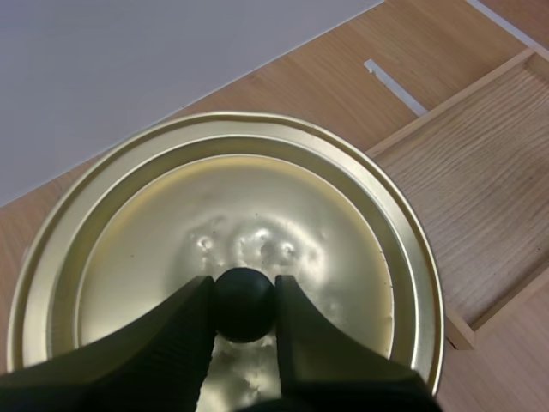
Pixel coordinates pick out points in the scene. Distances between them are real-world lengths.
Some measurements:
1. Between the spot at pixel [25, 53] and the spot at pixel [399, 16], what's the distance? A rough figure will do.
38 cm
2. Tell me the distance from the viewpoint to the spot at pixel [219, 326]. A rough figure will do.
12 cm
3. Length of the straight line joining the spot at pixel [76, 130] and the spot at pixel [219, 326]? A rough figure will do.
28 cm
4. ok so the spot at pixel [399, 16] and the spot at pixel [37, 158], which one is further away from the camera in this shot
the spot at pixel [399, 16]
5. Seen from the camera, which is farther off, the spot at pixel [76, 130] or the spot at pixel [254, 263]?
the spot at pixel [76, 130]
6. How far off is the spot at pixel [25, 53] from whoever took this picture? A rough figure will do.
30 cm
7. 20 cm: is the spot at pixel [403, 216] farther than that from the camera?
no
